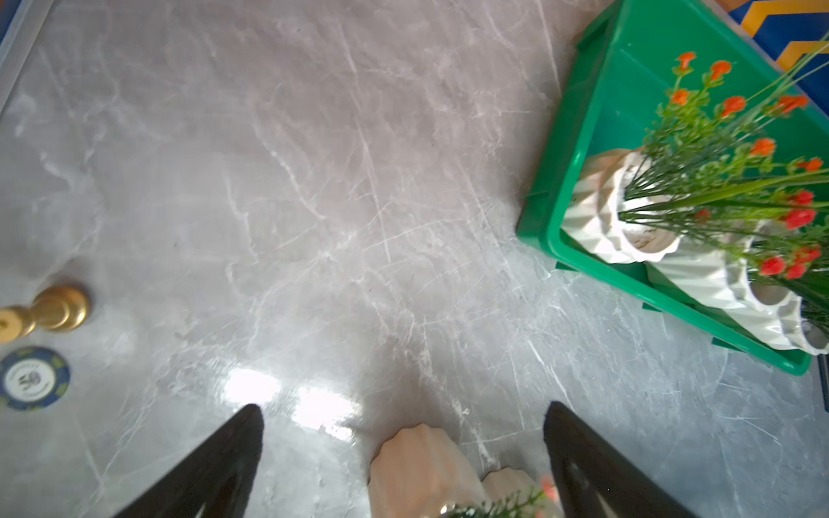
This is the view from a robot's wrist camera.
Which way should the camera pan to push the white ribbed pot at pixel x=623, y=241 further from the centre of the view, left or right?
left
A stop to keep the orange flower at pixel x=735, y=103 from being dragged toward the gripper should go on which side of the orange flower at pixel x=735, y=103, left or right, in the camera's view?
left
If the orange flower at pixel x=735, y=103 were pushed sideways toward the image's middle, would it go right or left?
left
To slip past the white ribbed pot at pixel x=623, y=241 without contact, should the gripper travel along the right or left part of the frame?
left
